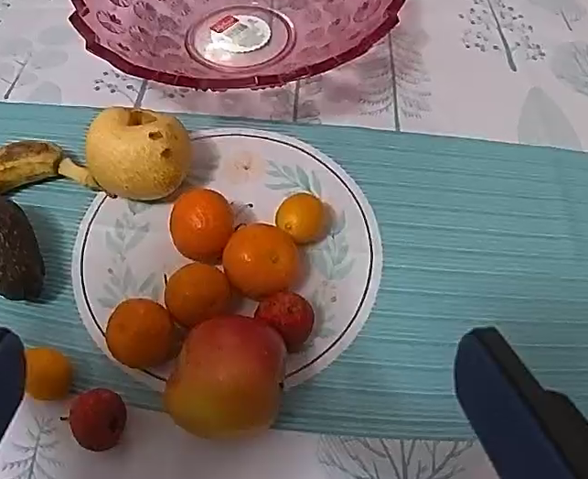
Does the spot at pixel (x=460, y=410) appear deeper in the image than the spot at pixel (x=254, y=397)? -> yes
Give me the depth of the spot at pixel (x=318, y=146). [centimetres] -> approximately 41.2 cm
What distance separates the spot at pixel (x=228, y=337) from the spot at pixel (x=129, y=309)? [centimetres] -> approximately 7.0 cm
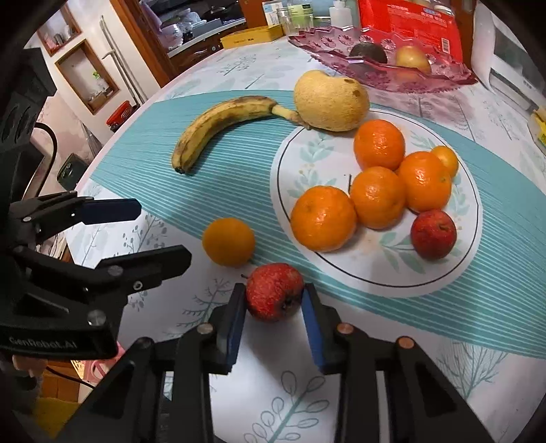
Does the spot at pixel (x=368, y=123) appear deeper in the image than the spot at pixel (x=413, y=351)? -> yes
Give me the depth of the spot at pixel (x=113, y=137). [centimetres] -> approximately 34.9 cm
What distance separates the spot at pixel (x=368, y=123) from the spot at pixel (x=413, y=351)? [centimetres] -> approximately 15.1 cm
